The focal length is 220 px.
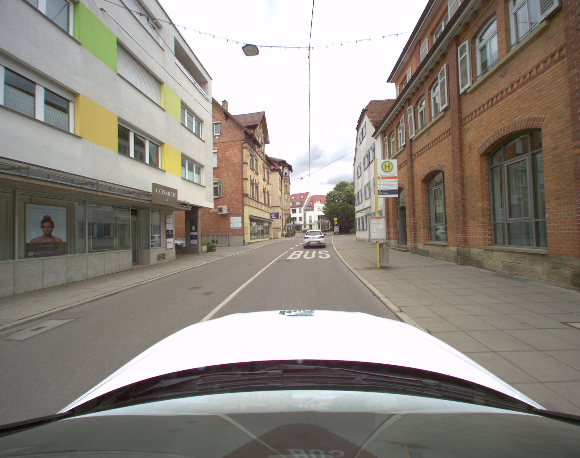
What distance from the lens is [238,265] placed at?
9.78 m

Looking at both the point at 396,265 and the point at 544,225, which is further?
the point at 396,265

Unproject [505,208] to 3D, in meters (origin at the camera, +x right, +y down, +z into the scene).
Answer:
(6.08, -0.55, 6.25)

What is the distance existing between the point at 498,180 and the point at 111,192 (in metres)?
12.2

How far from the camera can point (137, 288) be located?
6.14 metres

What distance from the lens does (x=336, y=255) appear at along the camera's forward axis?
39.5ft

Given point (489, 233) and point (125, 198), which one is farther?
point (125, 198)

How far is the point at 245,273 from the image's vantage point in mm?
7674

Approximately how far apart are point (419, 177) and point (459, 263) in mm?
4619

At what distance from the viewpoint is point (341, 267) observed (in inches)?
332

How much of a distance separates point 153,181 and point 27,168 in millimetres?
5026

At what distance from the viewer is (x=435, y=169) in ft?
30.0

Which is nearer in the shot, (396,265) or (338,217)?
(396,265)

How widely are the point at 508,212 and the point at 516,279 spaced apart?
6.36 ft

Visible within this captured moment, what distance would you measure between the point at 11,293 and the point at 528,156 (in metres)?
13.4

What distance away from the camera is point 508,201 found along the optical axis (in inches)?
244

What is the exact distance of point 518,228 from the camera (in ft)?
20.4

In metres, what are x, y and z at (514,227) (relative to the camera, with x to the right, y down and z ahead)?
(6.47, 0.00, 6.36)

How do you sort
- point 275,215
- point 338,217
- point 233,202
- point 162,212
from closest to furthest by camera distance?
point 162,212 < point 233,202 < point 275,215 < point 338,217

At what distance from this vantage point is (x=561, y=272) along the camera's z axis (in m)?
4.72

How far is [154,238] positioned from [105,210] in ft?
7.80

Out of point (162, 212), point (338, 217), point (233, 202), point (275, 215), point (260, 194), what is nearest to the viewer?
point (162, 212)

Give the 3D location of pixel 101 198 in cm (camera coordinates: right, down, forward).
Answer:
(-628, -95, 707)
